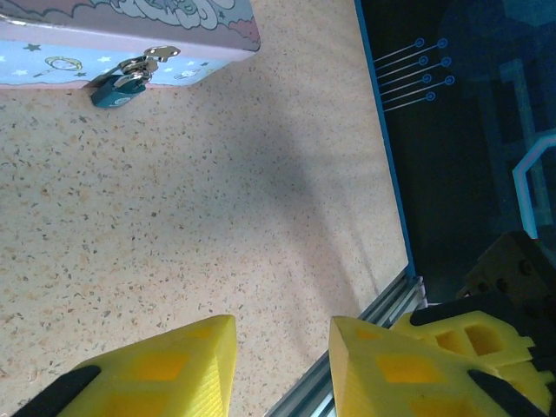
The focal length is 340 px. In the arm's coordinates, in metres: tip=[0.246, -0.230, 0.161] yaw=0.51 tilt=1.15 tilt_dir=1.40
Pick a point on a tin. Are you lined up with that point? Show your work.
Tin: pixel (52, 61)
Where the gripper would land if it went straight down: (54, 322)
Error right in the picture: about -0.041 m
Error up in the picture: about 0.119 m
Picture right, in the arm's axes = (cos(yaw), sin(yaw)) = (cos(0.51), sin(0.51)) = (0.873, 0.488)
Picture up, in the arm's axes = (-sin(yaw), cos(yaw)) = (-0.488, 0.873)
Move = error right * picture right + error up * picture up = -0.041 * (0.873, 0.488) + 0.119 * (-0.488, 0.873) = (-0.094, 0.084) m
Target = tip + move = (0.246, -0.230) + (-0.094, 0.084) = (0.152, -0.146) m
Length of the move = sqrt((-0.094)^2 + 0.084^2) = 0.126 m
Lined up (within 0.02 m)? 0.126 >= 0.02, so no
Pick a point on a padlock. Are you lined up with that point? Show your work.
Padlock: pixel (120, 89)
Where the gripper would land if it went straight down: (54, 322)
Error right in the picture: about -0.001 m
Error up in the picture: about 0.133 m
Picture right, in the arm's axes = (cos(yaw), sin(yaw)) = (cos(0.51), sin(0.51)) = (0.873, 0.488)
Picture up, in the arm's axes = (-sin(yaw), cos(yaw)) = (-0.488, 0.873)
Move = error right * picture right + error up * picture up = -0.001 * (0.873, 0.488) + 0.133 * (-0.488, 0.873) = (-0.066, 0.116) m
Target = tip + move = (0.246, -0.230) + (-0.066, 0.116) = (0.180, -0.114) m
Length of the move = sqrt((-0.066)^2 + 0.116^2) = 0.133 m
Lined up (within 0.02 m)? 0.133 >= 0.02, so no
